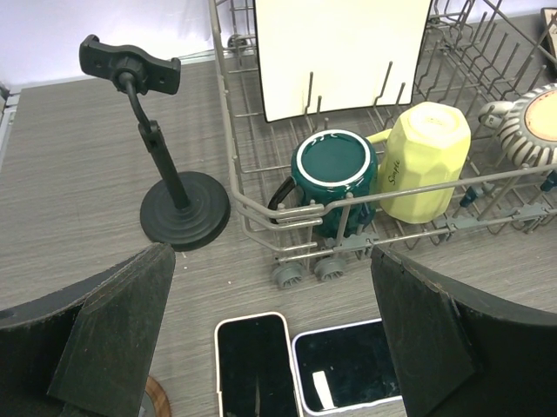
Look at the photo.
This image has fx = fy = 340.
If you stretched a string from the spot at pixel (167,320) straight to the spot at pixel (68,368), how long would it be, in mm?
approx. 310 millimetres
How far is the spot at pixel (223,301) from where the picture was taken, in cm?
approx. 37.4 centimetres
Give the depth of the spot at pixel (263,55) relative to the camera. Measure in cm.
approx. 40.5 centimetres
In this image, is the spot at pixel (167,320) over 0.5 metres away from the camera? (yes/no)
no
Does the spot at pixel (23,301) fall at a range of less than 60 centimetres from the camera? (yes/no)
yes
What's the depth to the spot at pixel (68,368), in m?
approx. 0.074 metres
